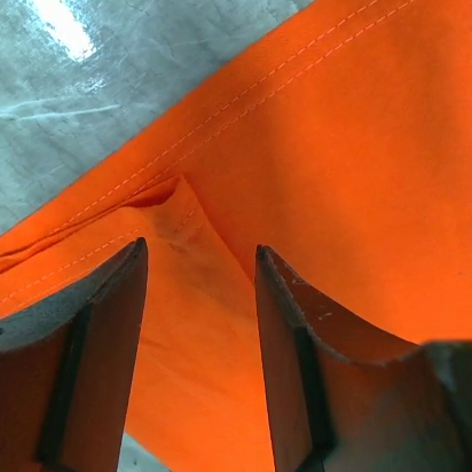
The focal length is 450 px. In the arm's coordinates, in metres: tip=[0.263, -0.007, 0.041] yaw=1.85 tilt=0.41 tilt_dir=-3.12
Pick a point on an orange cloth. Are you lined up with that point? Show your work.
Orange cloth: pixel (394, 140)
Where the gripper would land: (195, 215)
Gap right in the image ≈ 0.075 m
Gap up in the image ≈ 0.027 m
Image right, in the arm's axes = (cos(yaw), sin(yaw)) = (cos(1.85), sin(1.85)) = (-0.276, 0.961)
Image up, in the arm's axes = (-sin(yaw), cos(yaw)) = (-0.961, -0.276)
Move = gap right * image right + gap up * image up = 0.075 * (-0.276, 0.961) + 0.027 * (-0.961, -0.276) = (-0.047, 0.065) m
New position = tip + move = (0.263, -0.007) + (-0.047, 0.065) = (0.216, 0.058) m
Length of the move = sqrt((-0.047)^2 + 0.065^2) = 0.080 m
Lined up (within 0.02 m)? 0.080 >= 0.02, so no
